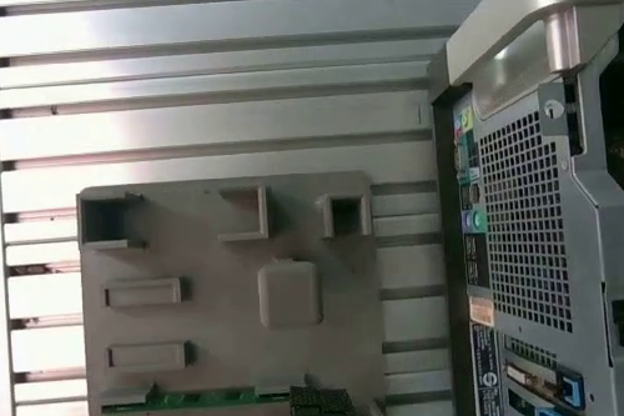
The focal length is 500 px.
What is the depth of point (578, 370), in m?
0.228
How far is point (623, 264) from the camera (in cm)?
20.6
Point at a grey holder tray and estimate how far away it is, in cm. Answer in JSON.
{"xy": [191, 237], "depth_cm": 36.3}
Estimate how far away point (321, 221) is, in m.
0.365
